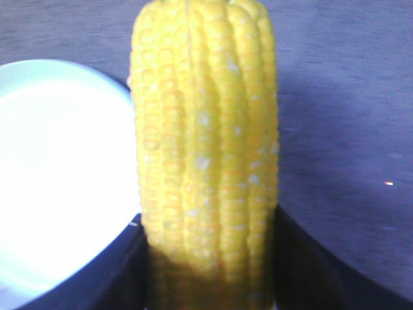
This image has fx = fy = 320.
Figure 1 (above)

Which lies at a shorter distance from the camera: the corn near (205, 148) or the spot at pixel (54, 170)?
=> corn near (205, 148)
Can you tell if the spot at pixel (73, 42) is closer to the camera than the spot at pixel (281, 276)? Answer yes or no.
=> no
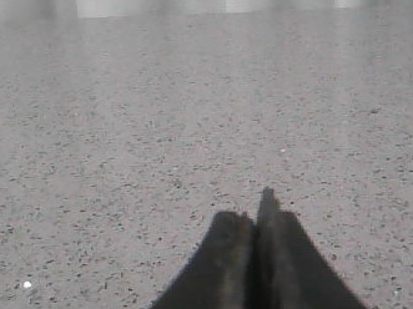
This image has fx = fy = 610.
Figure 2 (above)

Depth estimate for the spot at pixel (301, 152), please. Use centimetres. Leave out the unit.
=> 36.3
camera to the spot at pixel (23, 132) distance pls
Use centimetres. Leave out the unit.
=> 42.7
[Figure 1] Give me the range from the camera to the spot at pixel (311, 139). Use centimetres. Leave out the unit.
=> 23.7
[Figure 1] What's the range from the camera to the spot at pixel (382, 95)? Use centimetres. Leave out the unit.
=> 23.8
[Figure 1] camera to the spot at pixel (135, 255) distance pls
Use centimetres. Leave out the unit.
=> 8.2
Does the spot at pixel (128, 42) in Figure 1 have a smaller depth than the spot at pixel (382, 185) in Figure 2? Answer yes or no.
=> yes
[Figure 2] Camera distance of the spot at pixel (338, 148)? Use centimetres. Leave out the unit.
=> 36.5
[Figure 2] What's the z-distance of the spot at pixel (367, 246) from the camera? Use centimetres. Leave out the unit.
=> 27.3
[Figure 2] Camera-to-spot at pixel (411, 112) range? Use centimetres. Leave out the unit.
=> 40.8
